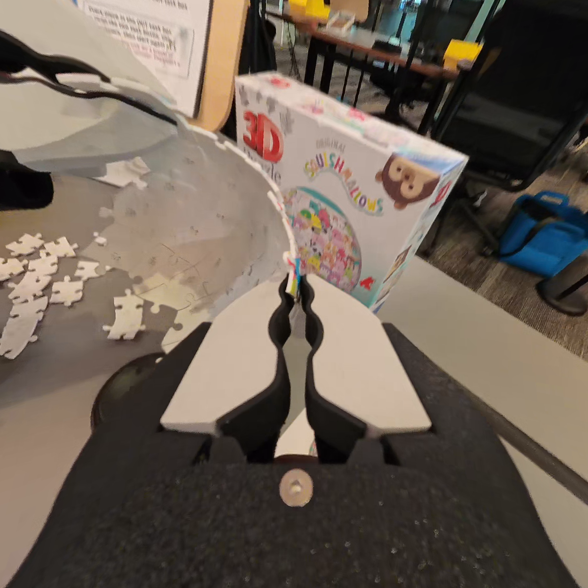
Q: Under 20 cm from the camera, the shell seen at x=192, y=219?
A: Yes
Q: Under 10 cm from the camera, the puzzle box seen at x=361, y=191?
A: No
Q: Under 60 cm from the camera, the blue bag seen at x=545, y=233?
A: No
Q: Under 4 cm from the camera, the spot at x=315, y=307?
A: No
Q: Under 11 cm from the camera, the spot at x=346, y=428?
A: Yes
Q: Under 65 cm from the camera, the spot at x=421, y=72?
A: No
